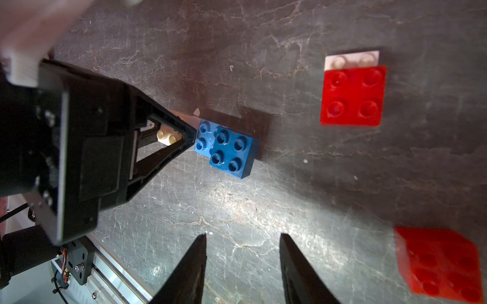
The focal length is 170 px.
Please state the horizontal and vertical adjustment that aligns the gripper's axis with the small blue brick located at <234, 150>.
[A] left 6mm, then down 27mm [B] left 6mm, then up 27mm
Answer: [B]
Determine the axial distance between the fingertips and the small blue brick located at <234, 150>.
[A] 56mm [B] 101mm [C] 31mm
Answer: [A]
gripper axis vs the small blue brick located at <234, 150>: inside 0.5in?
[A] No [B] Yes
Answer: [A]
